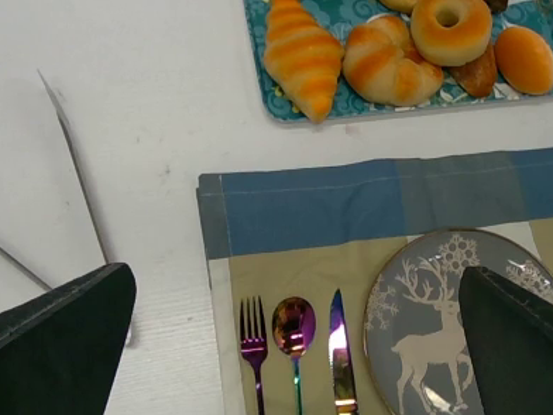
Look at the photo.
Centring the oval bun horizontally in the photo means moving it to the left.
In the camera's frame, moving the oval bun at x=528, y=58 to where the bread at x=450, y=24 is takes 0.090 m left, 0.030 m up and 0.020 m back.
